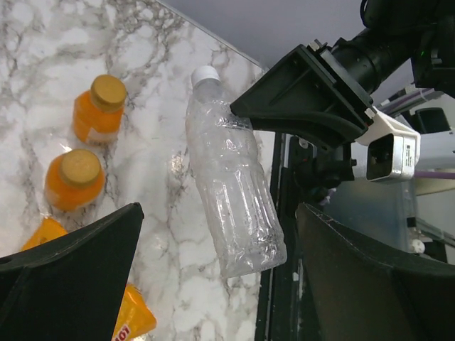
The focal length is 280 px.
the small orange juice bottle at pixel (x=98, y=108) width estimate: 58 millimetres
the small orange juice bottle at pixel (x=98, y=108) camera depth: 338 millimetres
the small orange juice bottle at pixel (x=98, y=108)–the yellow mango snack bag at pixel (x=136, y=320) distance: 259 millimetres
